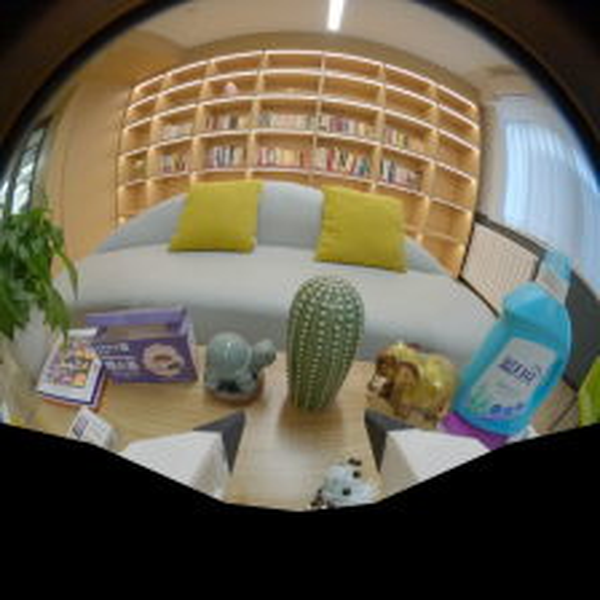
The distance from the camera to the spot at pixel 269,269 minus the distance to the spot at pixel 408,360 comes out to five hundred sixty-nine millimetres.
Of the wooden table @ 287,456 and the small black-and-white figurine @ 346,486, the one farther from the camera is the wooden table.
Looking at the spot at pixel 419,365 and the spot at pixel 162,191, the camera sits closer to the spot at pixel 419,365.
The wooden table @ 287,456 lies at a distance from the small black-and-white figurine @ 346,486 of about ninety-three millimetres.
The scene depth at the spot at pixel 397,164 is one thousand nine hundred eighteen millimetres.
